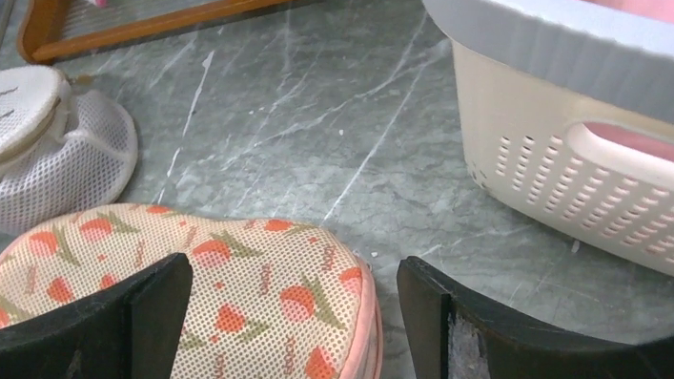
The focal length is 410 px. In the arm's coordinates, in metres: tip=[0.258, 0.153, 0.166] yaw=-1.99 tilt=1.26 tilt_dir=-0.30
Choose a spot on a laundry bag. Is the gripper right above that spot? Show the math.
Laundry bag: at (17, 147)
Where the gripper would land: (359, 305)
Offset right in the picture ≈ -0.276 m
Offset up in the picture ≈ 0.135 m
Picture right, in the arm's axes = (cos(yaw), sin(yaw)) = (cos(-1.99), sin(-1.99)) = (-0.407, -0.913)
Picture up, in the arm's axes = (-sin(yaw), cos(yaw)) = (0.913, -0.407)
Move = offset right × picture right + offset up × picture up = -0.276 × (-0.407, -0.913) + 0.135 × (0.913, -0.407) = (0.236, 0.197) m
Goal = tip + move = (0.258, 0.153) + (0.236, 0.197) = (0.494, 0.350) m
Distance to move = √(0.236² + 0.197²) = 0.307 m
Lined up (within 0.02 m)? 0.307 ≥ 0.02, so no
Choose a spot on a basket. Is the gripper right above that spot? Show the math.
Basket: at (570, 64)
Where the gripper would land: (359, 305)
Offset right in the picture ≈ 0.091 m
Offset up in the picture ≈ 0.042 m
Picture right, in the arm's axes = (cos(yaw), sin(yaw)) = (cos(-1.99), sin(-1.99)) = (-0.407, -0.913)
Picture up, in the arm's axes = (-sin(yaw), cos(yaw)) = (0.913, -0.407)
Move = offset right × picture right + offset up × picture up = 0.091 × (-0.407, -0.913) + 0.042 × (0.913, -0.407) = (0.001, -0.100) m
Goal = tip + move = (0.258, 0.153) + (0.001, -0.100) = (0.259, 0.053) m
Distance to move = √(0.001² + (-0.100)²) = 0.100 m
Lined up (within 0.02 m)? 0.100 ≥ 0.02, so no
